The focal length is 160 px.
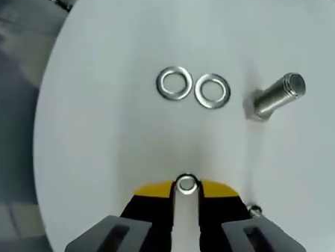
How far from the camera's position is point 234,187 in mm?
133

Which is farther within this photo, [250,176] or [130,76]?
[130,76]

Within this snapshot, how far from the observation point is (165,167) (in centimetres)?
14.0

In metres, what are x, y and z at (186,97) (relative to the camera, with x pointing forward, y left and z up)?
(0.146, -0.018, 0.027)

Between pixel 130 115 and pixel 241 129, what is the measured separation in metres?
0.106

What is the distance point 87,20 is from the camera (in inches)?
6.87

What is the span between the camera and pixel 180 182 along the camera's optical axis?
13.4 cm

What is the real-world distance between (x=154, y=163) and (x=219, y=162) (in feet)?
0.193

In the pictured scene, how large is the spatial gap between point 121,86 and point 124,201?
0.114 m

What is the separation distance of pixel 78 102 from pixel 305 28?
13.95 inches

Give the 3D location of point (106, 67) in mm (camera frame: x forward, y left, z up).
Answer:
(158, 69, 63)

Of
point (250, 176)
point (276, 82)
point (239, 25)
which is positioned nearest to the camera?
point (276, 82)

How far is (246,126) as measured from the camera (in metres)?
0.138

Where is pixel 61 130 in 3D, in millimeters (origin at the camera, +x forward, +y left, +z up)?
(154, 123, -8)

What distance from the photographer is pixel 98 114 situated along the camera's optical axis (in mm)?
152

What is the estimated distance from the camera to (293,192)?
4.88 inches

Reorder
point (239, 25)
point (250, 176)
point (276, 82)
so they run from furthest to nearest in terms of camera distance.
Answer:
point (239, 25)
point (250, 176)
point (276, 82)

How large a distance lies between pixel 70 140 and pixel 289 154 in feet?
0.775

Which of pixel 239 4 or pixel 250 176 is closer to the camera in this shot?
pixel 250 176

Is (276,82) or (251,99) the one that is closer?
(276,82)

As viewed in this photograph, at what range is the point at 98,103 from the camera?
0.503ft

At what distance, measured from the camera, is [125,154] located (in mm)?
144

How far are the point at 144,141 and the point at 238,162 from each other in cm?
8.9
